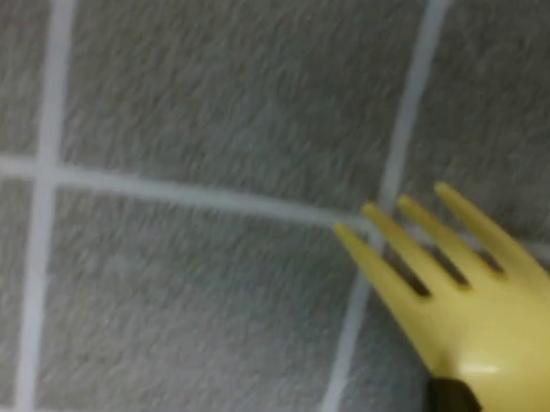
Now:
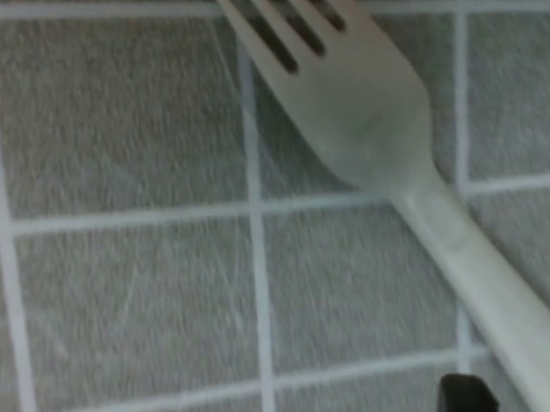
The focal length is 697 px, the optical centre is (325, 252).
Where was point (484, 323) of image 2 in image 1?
out of view
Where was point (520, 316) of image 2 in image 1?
out of view
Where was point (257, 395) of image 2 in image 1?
out of view
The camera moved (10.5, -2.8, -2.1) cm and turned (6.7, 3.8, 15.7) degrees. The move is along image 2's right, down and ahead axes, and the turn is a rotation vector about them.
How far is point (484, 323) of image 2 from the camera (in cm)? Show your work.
Match in image 1: out of view, so can't triangulate
Depth by eye ≈ 19.4 cm
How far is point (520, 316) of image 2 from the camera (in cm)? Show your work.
Match in image 1: out of view, so can't triangulate
Depth by eye ≈ 19.7 cm
